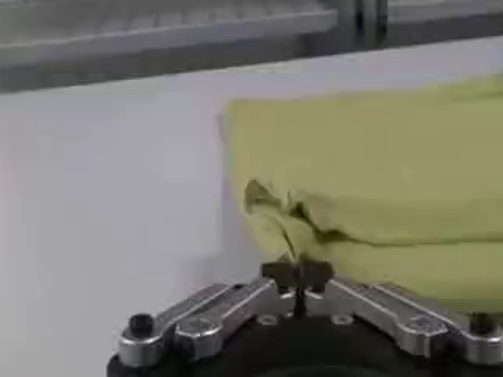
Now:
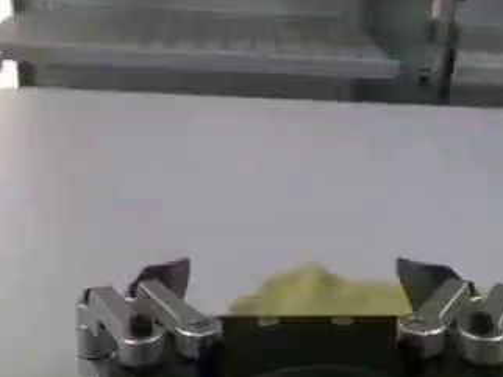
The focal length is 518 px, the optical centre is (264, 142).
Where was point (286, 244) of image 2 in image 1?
[189, 231]
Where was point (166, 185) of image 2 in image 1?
[67, 186]
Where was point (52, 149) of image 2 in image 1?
out of view
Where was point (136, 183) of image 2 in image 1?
[36, 190]
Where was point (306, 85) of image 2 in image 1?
[252, 48]
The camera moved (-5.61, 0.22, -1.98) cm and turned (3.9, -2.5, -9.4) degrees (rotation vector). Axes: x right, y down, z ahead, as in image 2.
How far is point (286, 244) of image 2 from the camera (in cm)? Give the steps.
In image 1: (189, 231)
Lens distortion: small
Without the rotation = (189, 231) rotated by (-3.9, 2.5, 9.4) degrees = (195, 255)
Shift in x = 195 - 286 = -91 px
Pixels from centre = 195 - 264 = -69 px
Depth = (focal length · move right - pixels from centre · move ahead) / shift = (518 · (-5.61) - (-69) · (-1.98)) / (-91) = (-2905.98 - 136.62) / (-91) = -3042.6 / (-91) = 33.4 cm
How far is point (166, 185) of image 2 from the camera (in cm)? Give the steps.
In image 1: (67, 186)
Lens distortion: small
Without the rotation = (67, 186) rotated by (-3.9, 2.5, 9.4) degrees = (84, 190)
Shift in x = 84 - 166 = -82 px
Pixels from centre = 84 - 264 = -180 px
Depth = (focal length · move right - pixels from centre · move ahead) / shift = (518 · (-5.61) - (-180) · (-1.98)) / (-82) = (-2905.98 - 356.4) / (-82) = -3262.38 / (-82) = 39.8 cm
